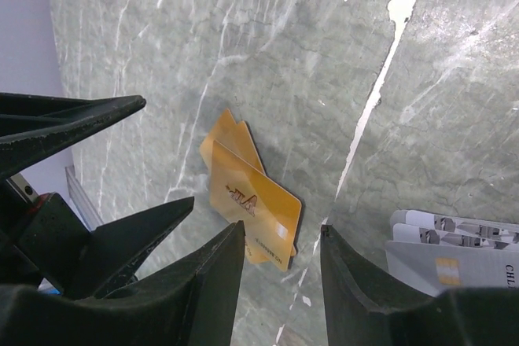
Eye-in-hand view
the white card at (434, 267) sideways correction: right 61 millimetres
the thin orange-gold card at (249, 198) along-axis distance ahead of gripper: 54 millimetres
